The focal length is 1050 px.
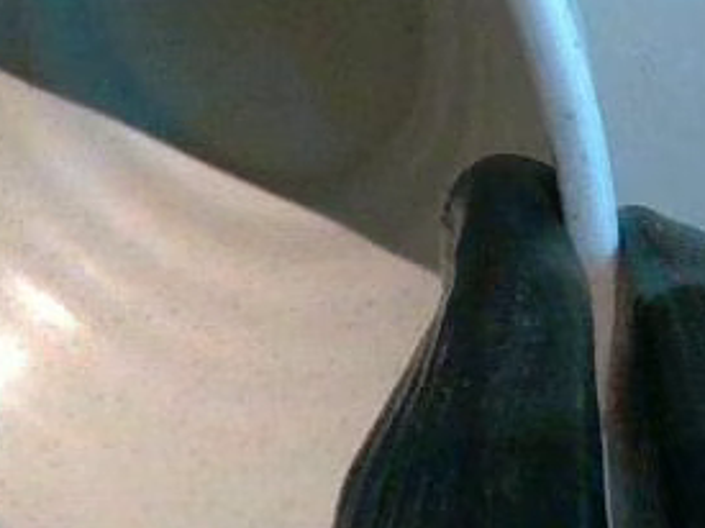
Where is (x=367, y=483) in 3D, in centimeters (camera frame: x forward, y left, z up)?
(6.6, -0.1, -1.3)

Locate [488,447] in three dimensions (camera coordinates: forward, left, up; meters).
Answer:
(0.063, -0.008, -0.011)

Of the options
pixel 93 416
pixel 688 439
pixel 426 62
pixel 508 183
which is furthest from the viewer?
pixel 93 416

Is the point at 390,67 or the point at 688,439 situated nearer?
the point at 688,439

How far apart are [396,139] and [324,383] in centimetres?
3.8

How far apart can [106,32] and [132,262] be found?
3.8cm

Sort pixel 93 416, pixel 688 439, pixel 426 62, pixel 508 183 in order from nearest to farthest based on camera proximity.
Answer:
1. pixel 688 439
2. pixel 508 183
3. pixel 426 62
4. pixel 93 416

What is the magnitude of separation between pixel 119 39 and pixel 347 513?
0.392 ft

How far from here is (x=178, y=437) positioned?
17.0 centimetres

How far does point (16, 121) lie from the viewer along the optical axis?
0.588 ft

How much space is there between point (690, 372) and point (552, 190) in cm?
2.5

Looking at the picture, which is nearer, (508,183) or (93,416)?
(508,183)

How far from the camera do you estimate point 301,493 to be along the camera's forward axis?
0.15 metres

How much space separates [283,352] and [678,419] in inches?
4.14

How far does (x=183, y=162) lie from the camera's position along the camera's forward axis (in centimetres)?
17.6

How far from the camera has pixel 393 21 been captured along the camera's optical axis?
0.14 metres

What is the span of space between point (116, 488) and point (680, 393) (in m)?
0.12

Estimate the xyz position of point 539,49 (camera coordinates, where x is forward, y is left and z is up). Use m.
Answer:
(0.075, -0.014, 0.016)

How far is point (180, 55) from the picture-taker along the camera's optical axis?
0.17 metres

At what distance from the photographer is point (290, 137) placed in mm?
164

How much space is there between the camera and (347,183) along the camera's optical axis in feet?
0.53

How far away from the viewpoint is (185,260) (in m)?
0.18

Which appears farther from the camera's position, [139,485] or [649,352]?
[139,485]
